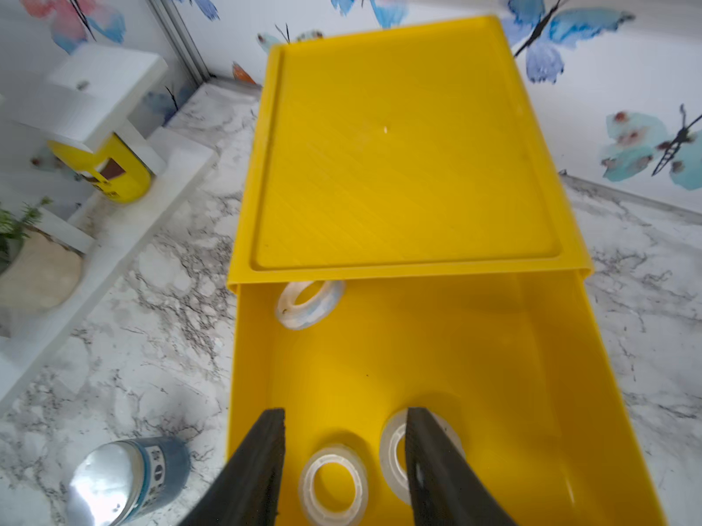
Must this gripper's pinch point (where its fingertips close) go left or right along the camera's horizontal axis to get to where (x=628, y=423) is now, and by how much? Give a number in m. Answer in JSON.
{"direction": "right", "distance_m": 0.124}

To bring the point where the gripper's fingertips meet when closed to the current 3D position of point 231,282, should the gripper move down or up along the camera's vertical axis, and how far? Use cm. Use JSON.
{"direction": "up", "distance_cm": 4.0}

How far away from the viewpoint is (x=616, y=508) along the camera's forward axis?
0.488ft

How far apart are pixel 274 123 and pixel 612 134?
0.43 meters

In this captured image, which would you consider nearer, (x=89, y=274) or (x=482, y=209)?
(x=482, y=209)

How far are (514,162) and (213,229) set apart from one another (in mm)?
405

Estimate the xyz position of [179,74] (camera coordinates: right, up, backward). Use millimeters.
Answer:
(-358, 366, -593)

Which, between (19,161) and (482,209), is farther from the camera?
(19,161)

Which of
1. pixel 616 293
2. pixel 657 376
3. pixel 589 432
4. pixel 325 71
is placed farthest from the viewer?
pixel 616 293

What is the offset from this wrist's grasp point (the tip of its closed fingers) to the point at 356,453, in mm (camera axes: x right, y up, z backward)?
(7, -60, -88)

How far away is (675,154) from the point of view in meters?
0.37

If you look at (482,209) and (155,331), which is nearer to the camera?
(482,209)

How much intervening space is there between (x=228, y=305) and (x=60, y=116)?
0.29 meters

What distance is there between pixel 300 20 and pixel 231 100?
0.20 meters

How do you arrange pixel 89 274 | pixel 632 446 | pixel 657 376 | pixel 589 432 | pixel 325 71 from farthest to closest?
pixel 89 274
pixel 657 376
pixel 325 71
pixel 589 432
pixel 632 446

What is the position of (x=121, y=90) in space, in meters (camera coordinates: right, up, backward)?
(-0.281, 0.197, -0.344)

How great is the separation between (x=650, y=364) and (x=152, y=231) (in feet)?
2.15

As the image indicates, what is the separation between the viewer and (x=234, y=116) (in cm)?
54.5

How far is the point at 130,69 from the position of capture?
1.176 ft

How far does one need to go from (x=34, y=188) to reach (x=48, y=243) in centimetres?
17.5

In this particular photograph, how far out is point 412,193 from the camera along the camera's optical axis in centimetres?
17.4

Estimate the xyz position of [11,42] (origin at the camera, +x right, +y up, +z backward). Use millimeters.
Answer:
(-476, 287, -386)

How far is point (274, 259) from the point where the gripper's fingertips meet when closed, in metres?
0.09

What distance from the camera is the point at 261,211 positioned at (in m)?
0.18

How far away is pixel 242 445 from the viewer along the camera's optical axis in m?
0.08

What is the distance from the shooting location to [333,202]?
176mm

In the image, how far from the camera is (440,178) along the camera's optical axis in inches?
6.97
